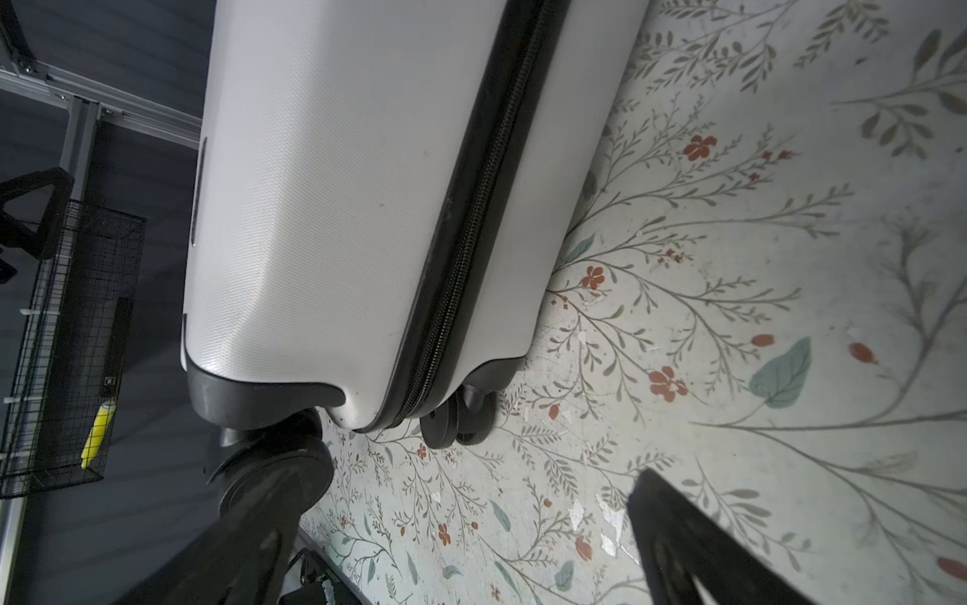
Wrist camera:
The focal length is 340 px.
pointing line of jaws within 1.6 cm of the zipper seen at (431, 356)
No
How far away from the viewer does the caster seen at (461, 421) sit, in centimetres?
26.4 cm
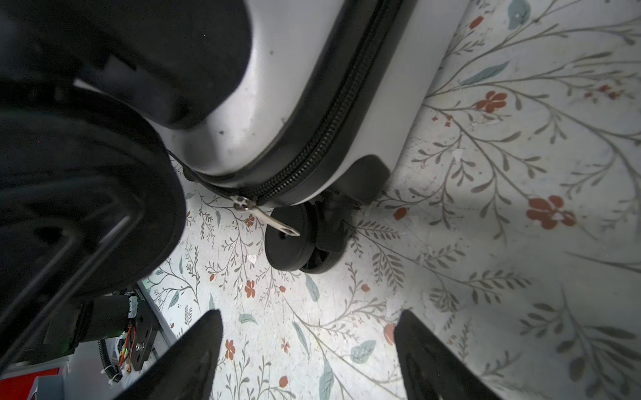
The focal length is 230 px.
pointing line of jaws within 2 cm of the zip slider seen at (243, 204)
No
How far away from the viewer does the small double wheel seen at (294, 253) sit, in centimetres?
16.5 cm
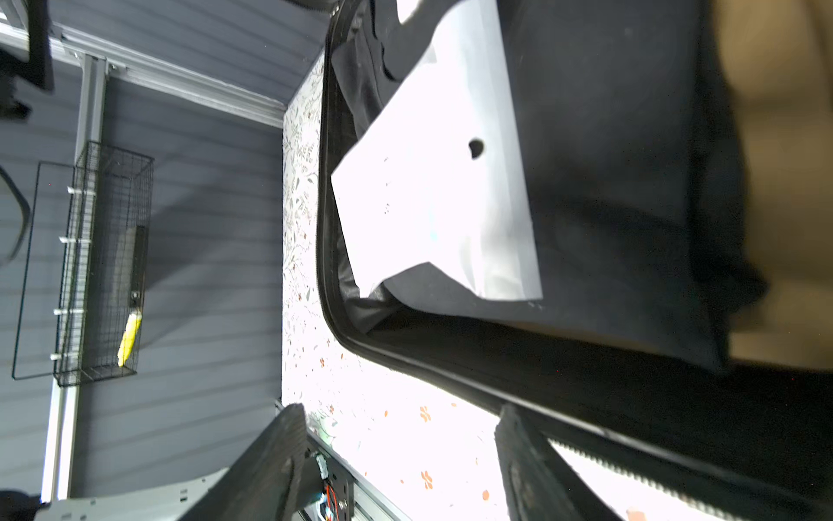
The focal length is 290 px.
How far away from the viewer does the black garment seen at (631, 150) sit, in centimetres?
9.8 cm
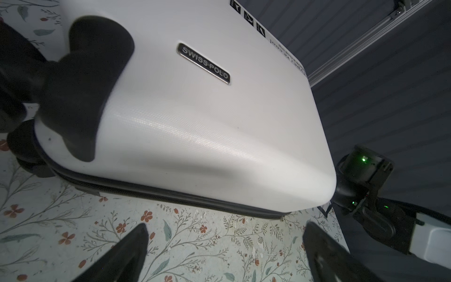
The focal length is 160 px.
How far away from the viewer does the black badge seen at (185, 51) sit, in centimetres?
14.6 cm
